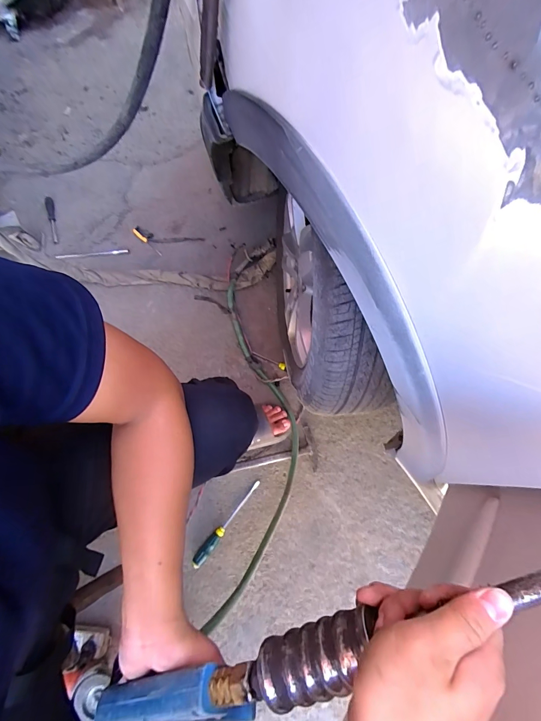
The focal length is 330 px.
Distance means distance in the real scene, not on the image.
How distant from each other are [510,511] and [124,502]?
445 mm

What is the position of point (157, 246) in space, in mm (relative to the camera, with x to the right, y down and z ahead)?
(-367, -372, 1086)

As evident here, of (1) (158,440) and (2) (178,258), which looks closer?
(1) (158,440)

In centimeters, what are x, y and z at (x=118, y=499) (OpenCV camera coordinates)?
(-16.2, 14.8, 35.4)

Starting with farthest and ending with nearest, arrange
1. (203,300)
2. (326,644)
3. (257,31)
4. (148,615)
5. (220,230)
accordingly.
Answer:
(220,230) > (203,300) > (257,31) > (148,615) > (326,644)

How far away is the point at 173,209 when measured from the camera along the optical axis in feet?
3.666

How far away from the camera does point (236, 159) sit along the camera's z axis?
744mm

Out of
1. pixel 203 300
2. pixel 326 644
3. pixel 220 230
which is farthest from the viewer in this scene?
pixel 220 230

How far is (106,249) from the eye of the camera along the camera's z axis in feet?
3.484

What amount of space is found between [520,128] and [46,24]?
1929 mm

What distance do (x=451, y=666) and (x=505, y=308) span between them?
24.2 centimetres

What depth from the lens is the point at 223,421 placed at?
430 millimetres

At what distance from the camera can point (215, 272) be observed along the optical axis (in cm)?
102.5

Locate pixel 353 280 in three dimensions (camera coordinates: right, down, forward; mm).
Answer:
(91, -88, 366)

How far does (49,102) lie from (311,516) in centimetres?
168.1

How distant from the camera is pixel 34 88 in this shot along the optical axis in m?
1.246

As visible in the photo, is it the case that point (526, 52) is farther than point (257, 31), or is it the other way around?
point (257, 31)

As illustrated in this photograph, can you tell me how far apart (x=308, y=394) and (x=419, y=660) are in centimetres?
44.9

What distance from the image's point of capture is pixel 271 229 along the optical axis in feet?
3.531

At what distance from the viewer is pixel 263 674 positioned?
0.257 meters

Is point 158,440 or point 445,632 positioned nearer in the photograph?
point 445,632

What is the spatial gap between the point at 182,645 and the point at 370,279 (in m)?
0.414

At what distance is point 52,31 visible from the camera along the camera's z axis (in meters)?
1.306
